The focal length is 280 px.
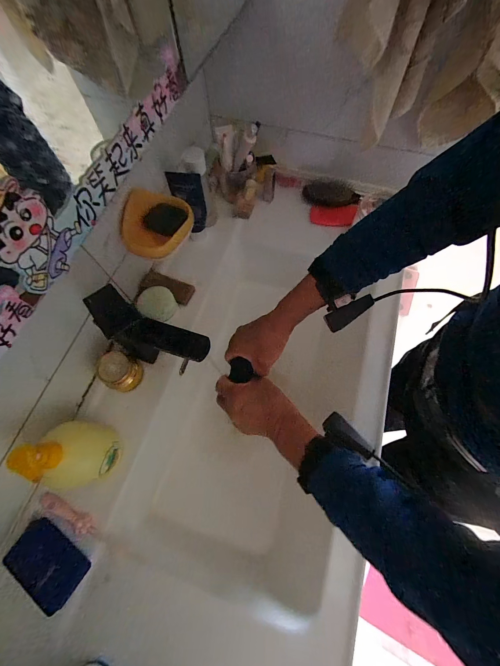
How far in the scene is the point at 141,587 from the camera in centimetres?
37.9

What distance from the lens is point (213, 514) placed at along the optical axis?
51.3 centimetres

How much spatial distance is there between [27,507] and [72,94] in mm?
894

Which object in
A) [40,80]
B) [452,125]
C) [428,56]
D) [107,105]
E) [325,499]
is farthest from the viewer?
[107,105]

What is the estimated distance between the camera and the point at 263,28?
0.396 meters

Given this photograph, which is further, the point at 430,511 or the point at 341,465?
the point at 341,465

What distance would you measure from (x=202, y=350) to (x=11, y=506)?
329 mm

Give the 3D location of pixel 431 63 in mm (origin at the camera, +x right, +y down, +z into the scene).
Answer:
(263, -390, 401)

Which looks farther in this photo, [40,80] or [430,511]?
[40,80]

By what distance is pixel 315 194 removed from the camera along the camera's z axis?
640 mm

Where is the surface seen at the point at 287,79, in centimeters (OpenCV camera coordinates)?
(6.7, -45.6, 49.6)

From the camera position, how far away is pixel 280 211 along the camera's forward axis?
0.634 meters

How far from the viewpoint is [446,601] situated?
0.226 metres

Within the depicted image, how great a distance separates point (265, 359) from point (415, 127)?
49.0 centimetres

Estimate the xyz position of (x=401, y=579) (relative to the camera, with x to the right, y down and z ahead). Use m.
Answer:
(0.137, 0.224, 0.251)

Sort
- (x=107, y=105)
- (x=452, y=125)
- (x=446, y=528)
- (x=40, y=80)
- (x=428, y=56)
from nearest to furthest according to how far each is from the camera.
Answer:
(x=446, y=528), (x=428, y=56), (x=452, y=125), (x=40, y=80), (x=107, y=105)

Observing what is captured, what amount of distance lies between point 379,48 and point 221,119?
314 mm

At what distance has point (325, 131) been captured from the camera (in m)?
0.567

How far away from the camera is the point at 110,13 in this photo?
483 mm

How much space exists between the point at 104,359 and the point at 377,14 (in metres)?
0.599

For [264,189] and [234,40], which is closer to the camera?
[234,40]

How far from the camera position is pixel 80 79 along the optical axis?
0.640 metres

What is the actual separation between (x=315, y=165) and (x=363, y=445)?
0.595 m
